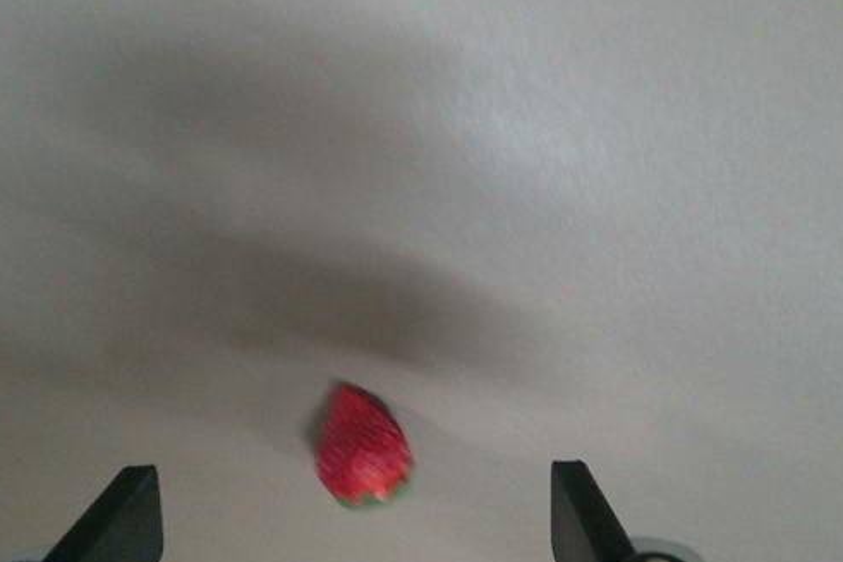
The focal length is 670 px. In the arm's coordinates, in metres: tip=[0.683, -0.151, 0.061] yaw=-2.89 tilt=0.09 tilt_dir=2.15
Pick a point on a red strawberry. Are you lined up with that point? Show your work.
Red strawberry: pixel (364, 454)
Where the gripper would land: (361, 374)
Gap right in the picture: about 0.001 m
Gap up in the picture: about -0.016 m
Picture right, in the arm's axes = (cos(yaw), sin(yaw)) = (cos(-2.89), sin(-2.89)) = (-0.969, -0.249)
Picture up, in the arm's axes = (-sin(yaw), cos(yaw)) = (0.249, -0.969)
Move = gap right * picture right + gap up * picture up = 0.001 * (-0.969, -0.249) + (-0.016) * (0.249, -0.969) = (-0.005, 0.015) m
Target = tip + move = (0.683, -0.151) + (-0.005, 0.015) = (0.678, -0.136) m
Distance to move = sqrt((-0.005)^2 + 0.015^2) = 0.016 m
Lined up (within 0.02 m)? 0.016 < 0.02, so yes
